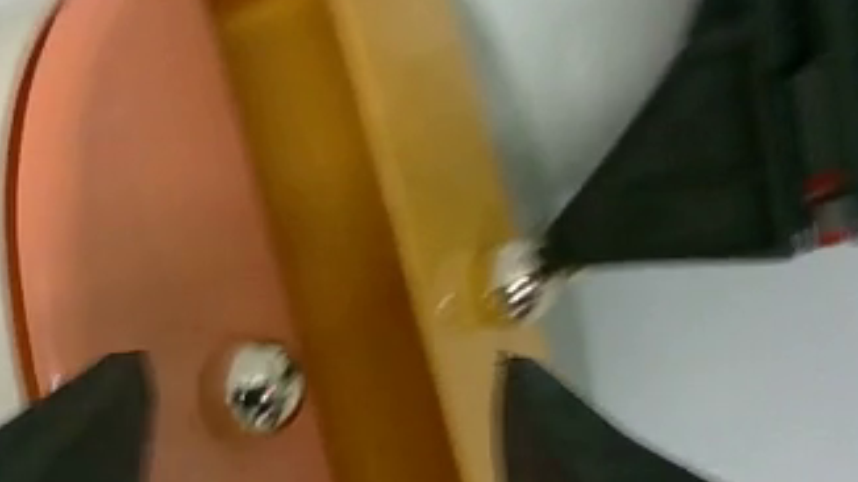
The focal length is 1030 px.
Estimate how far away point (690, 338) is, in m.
0.392
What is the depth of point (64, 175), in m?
0.212
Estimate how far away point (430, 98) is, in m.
0.282
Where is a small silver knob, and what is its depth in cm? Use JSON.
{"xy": [264, 380], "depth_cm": 23.4}
